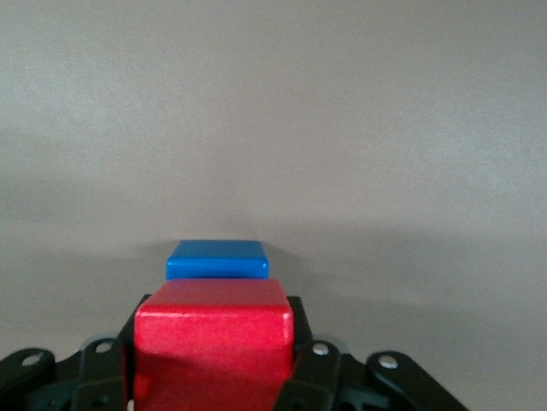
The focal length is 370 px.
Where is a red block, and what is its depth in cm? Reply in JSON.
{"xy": [213, 334], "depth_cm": 11.7}
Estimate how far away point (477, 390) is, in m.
0.237
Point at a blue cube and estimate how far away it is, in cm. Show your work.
Location: (216, 260)
Edge pixels: (167, 260), (267, 259)
Apparent size = √((267 − 167)² + (260 − 259)²) = 100 px
Real size ≈ 4.9 cm
Distance from the camera = focal length × real size / apparent size = 370 × 4.9 / 100 = 18.1 cm
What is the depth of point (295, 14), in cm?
22.1
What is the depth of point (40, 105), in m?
0.220
